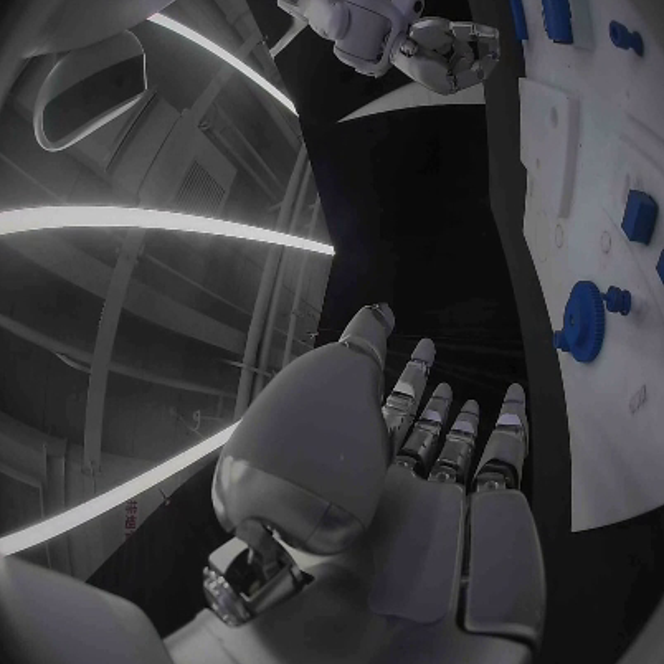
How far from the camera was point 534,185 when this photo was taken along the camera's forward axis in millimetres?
198

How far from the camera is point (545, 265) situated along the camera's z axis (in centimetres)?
19.5

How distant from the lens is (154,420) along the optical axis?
6.393 ft

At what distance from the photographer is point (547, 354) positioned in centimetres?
20.7
